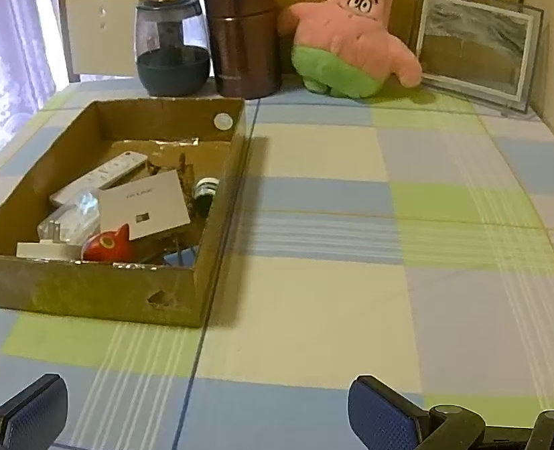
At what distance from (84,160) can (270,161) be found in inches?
9.41

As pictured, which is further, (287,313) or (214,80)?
(214,80)

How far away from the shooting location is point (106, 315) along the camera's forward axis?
0.406 metres

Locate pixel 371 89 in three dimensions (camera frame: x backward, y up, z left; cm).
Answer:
(-74.0, 20.7, -14.7)

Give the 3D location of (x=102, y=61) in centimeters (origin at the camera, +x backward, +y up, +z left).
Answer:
(-147.1, 53.3, 54.2)

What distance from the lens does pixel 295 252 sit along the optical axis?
0.476 meters

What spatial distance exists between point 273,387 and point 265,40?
567 mm

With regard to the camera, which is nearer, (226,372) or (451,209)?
(226,372)

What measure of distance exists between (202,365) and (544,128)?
24.97 inches

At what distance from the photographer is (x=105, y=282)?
1.254 ft

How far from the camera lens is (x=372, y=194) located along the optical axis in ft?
1.820

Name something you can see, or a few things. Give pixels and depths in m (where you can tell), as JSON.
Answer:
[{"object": "flat beige carton", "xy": [147, 204], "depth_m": 0.471}, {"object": "white remote", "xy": [103, 174], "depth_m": 0.572}, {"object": "small dark bottle", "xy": [207, 187]}, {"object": "red toy", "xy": [106, 244], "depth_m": 0.391}, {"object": "shallow cardboard box", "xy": [90, 288], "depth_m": 0.388}]

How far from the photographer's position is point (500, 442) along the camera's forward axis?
8.2 centimetres

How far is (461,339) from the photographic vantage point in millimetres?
384

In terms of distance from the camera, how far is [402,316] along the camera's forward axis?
40.7 centimetres

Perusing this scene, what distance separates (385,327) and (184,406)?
6.76 inches

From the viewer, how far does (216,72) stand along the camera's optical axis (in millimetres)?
795

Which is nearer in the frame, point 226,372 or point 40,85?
point 226,372
